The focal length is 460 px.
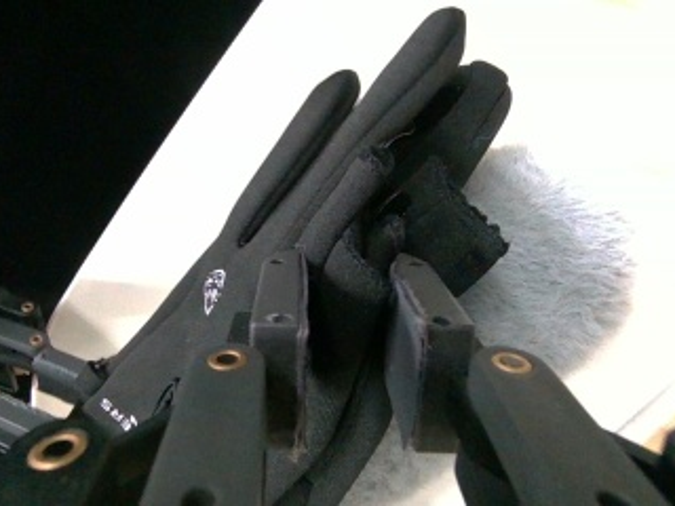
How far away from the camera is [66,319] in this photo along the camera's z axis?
9.62 inches

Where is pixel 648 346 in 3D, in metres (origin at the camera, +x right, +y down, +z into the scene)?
(0.097, 0.029, 0.152)

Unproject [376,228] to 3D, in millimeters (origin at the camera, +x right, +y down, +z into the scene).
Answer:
(9, -6, 107)

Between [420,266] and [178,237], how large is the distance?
0.181 m

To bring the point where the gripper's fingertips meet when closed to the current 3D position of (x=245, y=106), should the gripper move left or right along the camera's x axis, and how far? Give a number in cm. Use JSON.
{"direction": "left", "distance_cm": 4.3}

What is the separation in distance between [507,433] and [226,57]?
0.196 meters

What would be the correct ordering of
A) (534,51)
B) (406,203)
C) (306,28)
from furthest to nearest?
(306,28) → (534,51) → (406,203)

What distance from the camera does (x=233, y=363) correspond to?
0.068 metres

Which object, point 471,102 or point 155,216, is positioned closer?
point 471,102

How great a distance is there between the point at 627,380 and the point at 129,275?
22.8 centimetres

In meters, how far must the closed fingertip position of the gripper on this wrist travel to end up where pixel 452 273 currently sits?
0.030

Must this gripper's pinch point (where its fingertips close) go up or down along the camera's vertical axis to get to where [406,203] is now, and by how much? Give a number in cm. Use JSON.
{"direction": "up", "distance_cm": 1.9}

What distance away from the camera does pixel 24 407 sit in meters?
0.171

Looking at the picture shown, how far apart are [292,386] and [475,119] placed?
0.090 metres

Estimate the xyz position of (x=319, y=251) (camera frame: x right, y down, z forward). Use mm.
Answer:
(-4, 0, 101)

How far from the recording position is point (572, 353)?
0.528ft

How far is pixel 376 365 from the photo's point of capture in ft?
0.348

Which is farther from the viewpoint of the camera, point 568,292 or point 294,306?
point 568,292

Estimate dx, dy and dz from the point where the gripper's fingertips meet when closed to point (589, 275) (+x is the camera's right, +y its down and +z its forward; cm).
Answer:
(8.6, 0.1, 5.0)

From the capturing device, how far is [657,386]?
0.150 m

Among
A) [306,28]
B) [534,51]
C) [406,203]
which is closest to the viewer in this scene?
[406,203]

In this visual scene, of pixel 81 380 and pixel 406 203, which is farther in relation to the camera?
pixel 81 380

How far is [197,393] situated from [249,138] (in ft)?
0.615

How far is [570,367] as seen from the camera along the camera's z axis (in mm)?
161

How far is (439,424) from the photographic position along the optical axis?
0.078 meters

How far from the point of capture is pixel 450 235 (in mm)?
115

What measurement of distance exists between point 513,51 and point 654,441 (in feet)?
0.473
